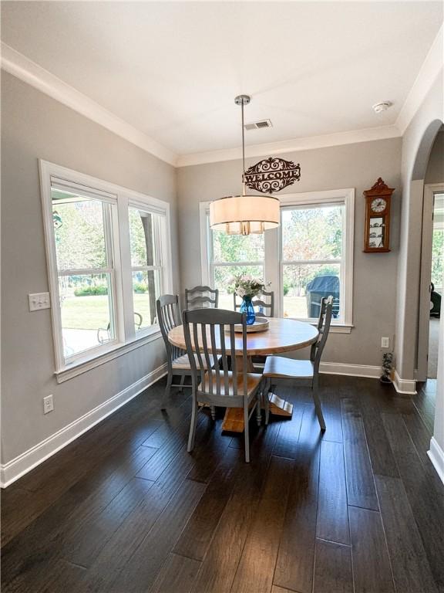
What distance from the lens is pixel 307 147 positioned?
356 centimetres

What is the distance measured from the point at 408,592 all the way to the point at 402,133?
3.63 meters

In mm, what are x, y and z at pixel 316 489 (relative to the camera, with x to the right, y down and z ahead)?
(573, 1172, 1894)

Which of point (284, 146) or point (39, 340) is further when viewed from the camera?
point (284, 146)

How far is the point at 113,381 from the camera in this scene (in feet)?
9.78

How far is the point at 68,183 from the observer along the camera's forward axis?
2.45 meters

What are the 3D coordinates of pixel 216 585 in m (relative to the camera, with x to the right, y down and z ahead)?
(-0.03, 1.25, 1.35)

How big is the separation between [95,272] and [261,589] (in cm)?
248

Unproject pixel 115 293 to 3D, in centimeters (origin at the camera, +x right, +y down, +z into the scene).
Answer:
(-106, -3, 309)

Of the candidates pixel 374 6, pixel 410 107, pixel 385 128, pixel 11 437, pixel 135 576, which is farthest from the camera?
pixel 385 128

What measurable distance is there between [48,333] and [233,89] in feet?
7.64

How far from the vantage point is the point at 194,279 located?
166 inches

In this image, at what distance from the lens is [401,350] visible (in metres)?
3.27

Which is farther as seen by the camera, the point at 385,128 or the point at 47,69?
the point at 385,128

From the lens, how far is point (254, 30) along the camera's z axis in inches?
71.2

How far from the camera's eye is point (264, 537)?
158 cm

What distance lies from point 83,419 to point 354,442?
7.15 feet

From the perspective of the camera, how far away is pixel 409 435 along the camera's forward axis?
2.43 meters

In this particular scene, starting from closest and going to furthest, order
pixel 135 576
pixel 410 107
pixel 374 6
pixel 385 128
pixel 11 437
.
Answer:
pixel 135 576 → pixel 374 6 → pixel 11 437 → pixel 410 107 → pixel 385 128

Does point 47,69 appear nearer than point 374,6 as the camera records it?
No

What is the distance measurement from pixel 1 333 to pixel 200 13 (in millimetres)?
2169

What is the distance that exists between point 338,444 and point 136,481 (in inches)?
57.8

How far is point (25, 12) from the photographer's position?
163 centimetres
